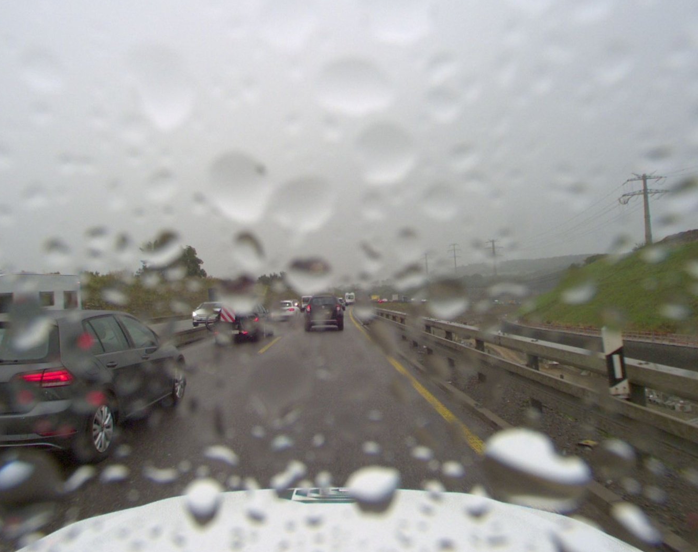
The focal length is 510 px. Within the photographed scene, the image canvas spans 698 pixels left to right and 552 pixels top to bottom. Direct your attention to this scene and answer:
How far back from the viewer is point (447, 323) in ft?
32.8

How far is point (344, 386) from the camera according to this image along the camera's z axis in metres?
8.53

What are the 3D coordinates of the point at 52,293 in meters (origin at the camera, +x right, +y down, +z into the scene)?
(-9.88, 0.58, 16.12)

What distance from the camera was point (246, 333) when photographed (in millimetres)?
16380

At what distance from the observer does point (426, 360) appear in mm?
10986

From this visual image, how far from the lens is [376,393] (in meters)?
7.82

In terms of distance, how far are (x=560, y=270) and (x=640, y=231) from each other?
24.6 inches

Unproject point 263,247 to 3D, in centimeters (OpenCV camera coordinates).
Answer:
(-294, -91, 1685)

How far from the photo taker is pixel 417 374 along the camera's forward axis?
372 inches

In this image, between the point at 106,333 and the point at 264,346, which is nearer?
the point at 106,333

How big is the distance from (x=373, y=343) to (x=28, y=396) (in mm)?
12552

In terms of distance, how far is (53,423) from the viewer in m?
3.83

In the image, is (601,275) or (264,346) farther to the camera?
(264,346)

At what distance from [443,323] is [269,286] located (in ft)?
26.7

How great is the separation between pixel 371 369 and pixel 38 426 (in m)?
7.38

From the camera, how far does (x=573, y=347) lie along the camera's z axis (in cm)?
422

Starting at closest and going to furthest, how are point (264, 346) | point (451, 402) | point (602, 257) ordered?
point (602, 257)
point (451, 402)
point (264, 346)

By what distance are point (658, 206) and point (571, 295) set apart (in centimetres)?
88

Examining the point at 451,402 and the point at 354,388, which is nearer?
the point at 451,402

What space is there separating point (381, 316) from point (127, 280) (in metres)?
45.5

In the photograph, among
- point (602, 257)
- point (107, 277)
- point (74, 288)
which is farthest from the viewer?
point (107, 277)

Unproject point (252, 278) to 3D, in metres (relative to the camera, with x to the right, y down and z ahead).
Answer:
(-3.30, 0.09, 16.79)

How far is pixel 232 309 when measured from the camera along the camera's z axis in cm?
1662
